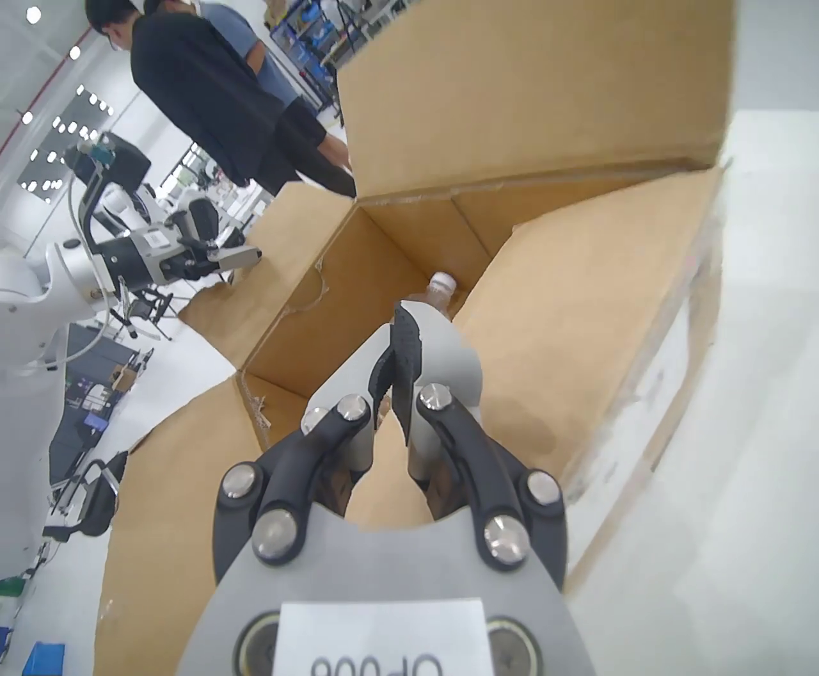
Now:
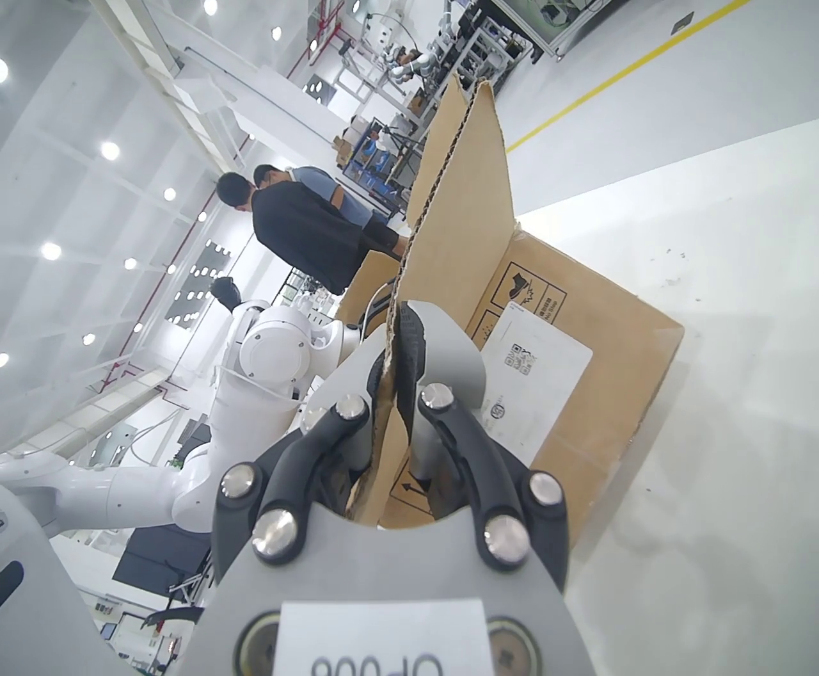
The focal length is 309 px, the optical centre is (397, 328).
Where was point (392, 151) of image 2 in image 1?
[336, 25]
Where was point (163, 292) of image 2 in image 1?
[15, 147]
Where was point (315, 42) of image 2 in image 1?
out of view
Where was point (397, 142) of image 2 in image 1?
[344, 15]
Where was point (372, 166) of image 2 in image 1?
[308, 38]
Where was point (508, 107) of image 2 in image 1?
hidden
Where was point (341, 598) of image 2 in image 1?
on the gripper
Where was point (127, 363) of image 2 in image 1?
out of view
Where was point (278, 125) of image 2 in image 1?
out of view
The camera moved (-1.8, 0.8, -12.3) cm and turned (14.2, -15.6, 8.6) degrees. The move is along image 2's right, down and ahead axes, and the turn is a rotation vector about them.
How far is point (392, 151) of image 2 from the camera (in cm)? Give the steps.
Match in image 1: (336, 25)
Lens distortion: too large to triangulate
Depth ≈ 447.9 cm
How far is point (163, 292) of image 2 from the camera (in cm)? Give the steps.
Match in image 1: (15, 147)
Lens distortion: too large to triangulate
Depth ≈ 611.2 cm
